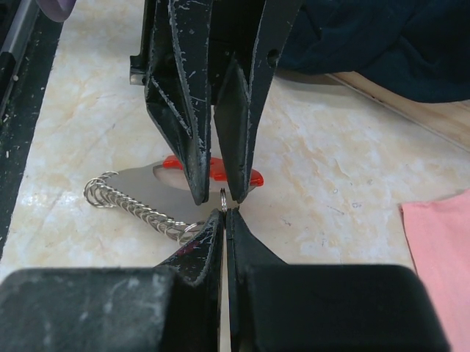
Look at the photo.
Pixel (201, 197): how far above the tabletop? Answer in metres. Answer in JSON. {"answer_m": 0.100}
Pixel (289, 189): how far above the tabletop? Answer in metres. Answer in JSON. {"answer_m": 0.000}
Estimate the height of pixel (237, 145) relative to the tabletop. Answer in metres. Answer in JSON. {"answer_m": 0.114}
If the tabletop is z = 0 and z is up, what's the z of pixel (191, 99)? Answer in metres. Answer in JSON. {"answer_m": 0.136}
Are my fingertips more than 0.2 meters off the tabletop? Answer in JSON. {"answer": false}
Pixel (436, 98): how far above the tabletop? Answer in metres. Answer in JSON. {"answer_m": 0.064}
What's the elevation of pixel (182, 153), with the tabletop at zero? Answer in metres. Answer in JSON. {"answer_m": 0.096}
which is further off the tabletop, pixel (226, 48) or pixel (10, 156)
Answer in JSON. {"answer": "pixel (226, 48)"}
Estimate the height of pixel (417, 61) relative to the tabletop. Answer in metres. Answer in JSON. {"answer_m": 0.068}
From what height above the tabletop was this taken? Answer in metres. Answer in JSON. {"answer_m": 0.240}
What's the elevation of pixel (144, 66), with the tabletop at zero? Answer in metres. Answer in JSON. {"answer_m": 0.113}
